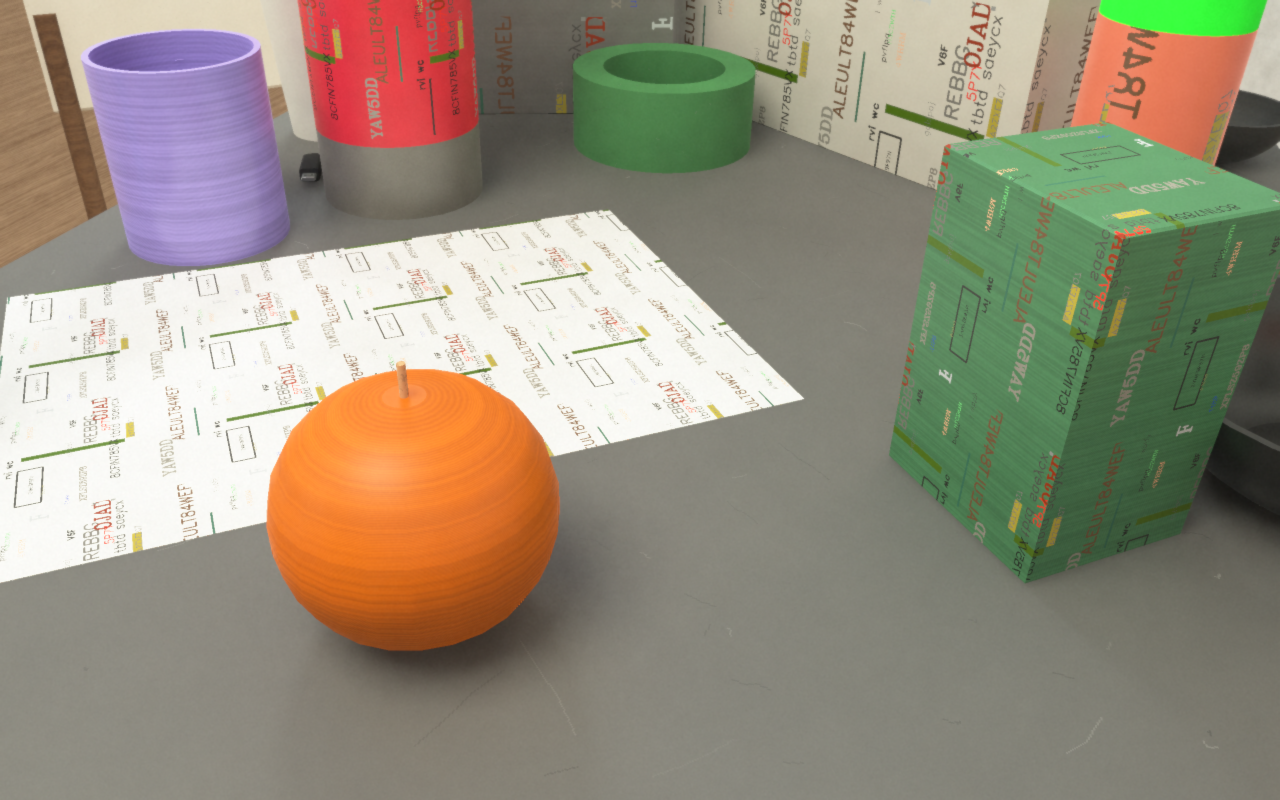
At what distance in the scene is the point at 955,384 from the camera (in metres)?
0.355

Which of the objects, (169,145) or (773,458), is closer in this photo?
(773,458)

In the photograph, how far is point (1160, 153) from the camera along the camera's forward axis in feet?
1.090

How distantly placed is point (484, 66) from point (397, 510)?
1.678ft

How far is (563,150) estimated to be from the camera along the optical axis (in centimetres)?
67.4

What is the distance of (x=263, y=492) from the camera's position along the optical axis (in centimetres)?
37.4

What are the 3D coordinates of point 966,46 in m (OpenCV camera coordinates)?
(0.177, -0.192, 0.582)

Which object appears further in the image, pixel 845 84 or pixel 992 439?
pixel 845 84

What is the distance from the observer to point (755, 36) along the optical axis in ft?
2.303

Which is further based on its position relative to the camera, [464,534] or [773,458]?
[773,458]

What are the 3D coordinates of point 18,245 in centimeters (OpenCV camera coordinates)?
(-158.1, -39.3, 272.9)

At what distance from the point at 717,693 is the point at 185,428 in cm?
23.1

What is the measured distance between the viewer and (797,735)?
290 mm

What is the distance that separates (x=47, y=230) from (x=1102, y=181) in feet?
9.970

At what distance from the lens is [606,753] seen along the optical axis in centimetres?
28.3

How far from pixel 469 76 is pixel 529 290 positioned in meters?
0.138

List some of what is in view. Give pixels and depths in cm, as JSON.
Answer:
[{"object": "plug", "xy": [310, 167], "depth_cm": 61.6}]

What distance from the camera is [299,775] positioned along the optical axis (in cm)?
27.5
